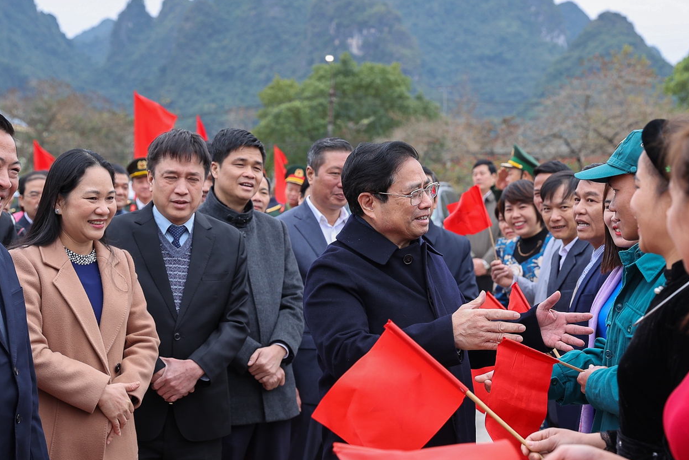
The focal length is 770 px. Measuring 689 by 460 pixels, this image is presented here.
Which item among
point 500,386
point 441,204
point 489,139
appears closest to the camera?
point 500,386

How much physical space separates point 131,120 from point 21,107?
5206mm

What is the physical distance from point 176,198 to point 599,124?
22567 millimetres

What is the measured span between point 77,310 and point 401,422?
1.40m

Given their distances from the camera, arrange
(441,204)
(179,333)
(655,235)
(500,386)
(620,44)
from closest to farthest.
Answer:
(655,235) < (500,386) < (179,333) < (441,204) < (620,44)

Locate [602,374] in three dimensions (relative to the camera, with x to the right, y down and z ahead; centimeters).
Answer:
(78, 44, 225)

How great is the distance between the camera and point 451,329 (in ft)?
7.54

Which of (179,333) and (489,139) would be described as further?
(489,139)

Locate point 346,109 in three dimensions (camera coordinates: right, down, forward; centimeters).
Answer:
(13, -602, 3911)

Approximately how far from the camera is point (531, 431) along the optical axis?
242cm

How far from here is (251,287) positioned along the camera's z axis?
3790 mm

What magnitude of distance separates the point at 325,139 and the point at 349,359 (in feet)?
7.59

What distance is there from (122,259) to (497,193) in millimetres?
5614

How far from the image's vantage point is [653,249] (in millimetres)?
1943

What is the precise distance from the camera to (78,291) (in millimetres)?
2937

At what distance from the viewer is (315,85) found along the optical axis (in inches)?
1594

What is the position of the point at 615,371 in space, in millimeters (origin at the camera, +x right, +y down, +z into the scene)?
(804, 421, 2210)

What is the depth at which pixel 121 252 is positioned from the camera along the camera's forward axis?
3.22m

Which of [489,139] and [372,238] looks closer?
[372,238]

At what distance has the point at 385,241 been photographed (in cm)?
261

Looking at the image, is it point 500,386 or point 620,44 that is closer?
point 500,386

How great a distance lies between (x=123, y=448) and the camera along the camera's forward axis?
2966mm

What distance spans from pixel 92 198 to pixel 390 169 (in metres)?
1.18
